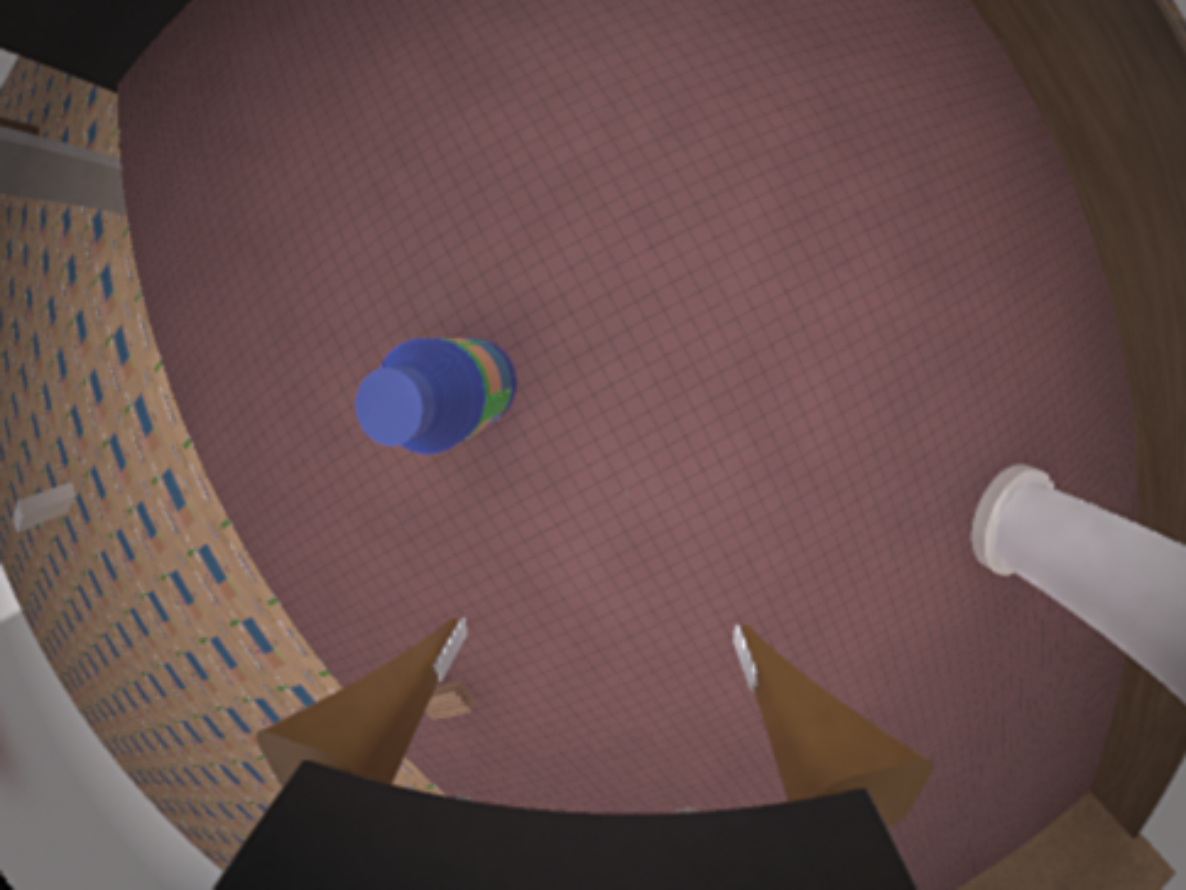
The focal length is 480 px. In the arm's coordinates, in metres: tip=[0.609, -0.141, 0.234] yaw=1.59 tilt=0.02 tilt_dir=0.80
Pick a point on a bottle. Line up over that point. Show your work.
Bottle: pixel (434, 393)
Spot straight below the gripper: (610, 478)
Error right in the image ≈ -0.070 m
Error up in the image ≈ 0.062 m
Image right, in the arm's axes = (cos(yaw), sin(yaw)) = (cos(1.59), sin(1.59)) = (-0.019, 1.000)
Image up, in the arm's axes = (-sin(yaw), cos(yaw)) = (-1.000, -0.019)
Move = error right × image right + error up × image up = -0.070 × (-0.019, 1.000) + 0.062 × (-1.000, -0.019) = (-0.061, -0.071) m
Goal = tip + move = (0.609, -0.141) + (-0.061, -0.071) = (0.548, -0.212) m
Distance to move = √((-0.061)² + (-0.071)²) = 0.094 m
Already lined up (within 0.02 m)? 0.094 ≥ 0.02, so no
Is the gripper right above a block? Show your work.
Block: pixel (449, 702)
Spot straight below the gripper: (610, 478)
Error right in the image ≈ -0.121 m
Error up in the image ≈ -0.180 m
Image right, in the arm's axes = (cos(yaw), sin(yaw)) = (cos(1.59), sin(1.59)) = (-0.019, 1.000)
Image up, in the arm's axes = (-sin(yaw), cos(yaw)) = (-1.000, -0.019)
Move = error right × image right + error up × image up = -0.121 × (-0.019, 1.000) + (-0.180) × (-1.000, -0.019) = (0.182, -0.118) m
Goal = tip + move = (0.609, -0.141) + (0.182, -0.118) = (0.791, -0.259) m
Distance to move = √(0.182² + (-0.118)²) = 0.217 m
Lined up (within 0.02 m)? 0.217 ≥ 0.02, so no
